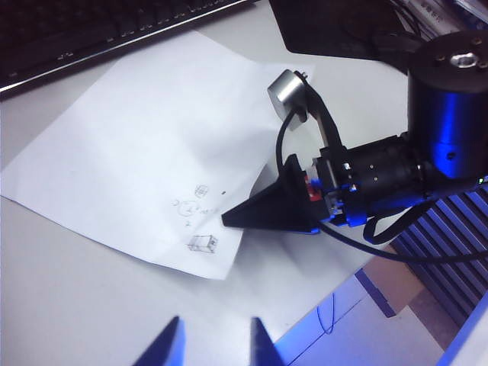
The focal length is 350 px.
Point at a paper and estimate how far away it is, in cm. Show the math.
Location: (165, 145)
Endpoints: (70, 107), (255, 179)
Apparent span = sqrt((255 - 70)^2 + (179 - 107)^2) = 199 px
True span: about 19.2 cm
Distance from the camera = focal length * true span / apparent span = 350 * 19.2 / 199 = 33.8 cm
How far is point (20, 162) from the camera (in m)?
0.295
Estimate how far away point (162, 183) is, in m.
0.322
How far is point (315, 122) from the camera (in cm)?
42.1
